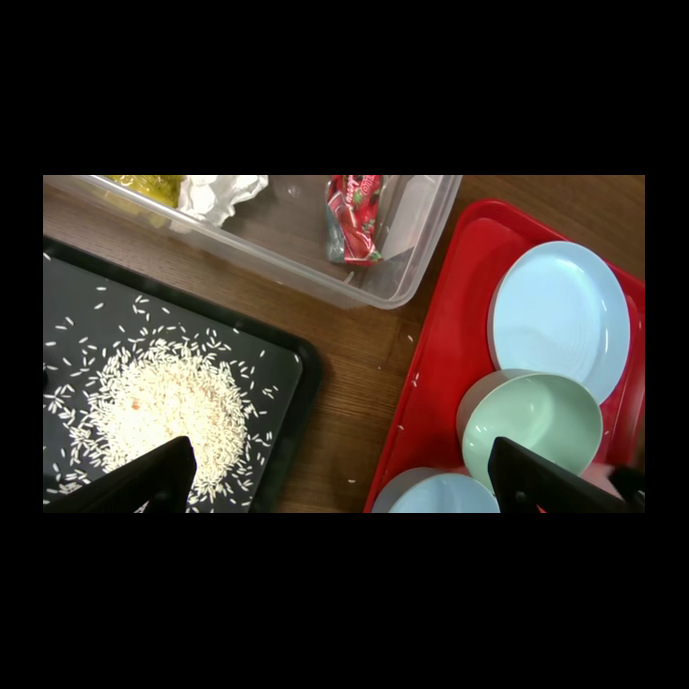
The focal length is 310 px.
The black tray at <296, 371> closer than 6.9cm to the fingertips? Nope.
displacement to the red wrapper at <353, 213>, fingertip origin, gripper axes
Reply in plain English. The end effector reaches the red wrapper at <353, 213> with its fingertips after moving 1cm right, 6cm up and 20cm forward.
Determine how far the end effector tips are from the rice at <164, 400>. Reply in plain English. The rice at <164, 400> lies roughly 19cm from the fingertips.
